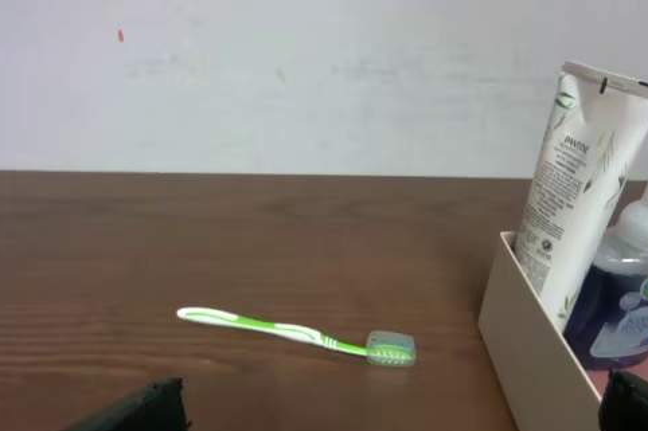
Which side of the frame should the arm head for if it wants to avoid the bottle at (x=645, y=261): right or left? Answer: left
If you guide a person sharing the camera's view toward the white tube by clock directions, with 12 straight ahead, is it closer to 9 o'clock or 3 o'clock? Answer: 3 o'clock
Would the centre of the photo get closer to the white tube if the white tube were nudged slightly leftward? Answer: yes
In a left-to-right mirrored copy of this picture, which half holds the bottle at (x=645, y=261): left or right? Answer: left
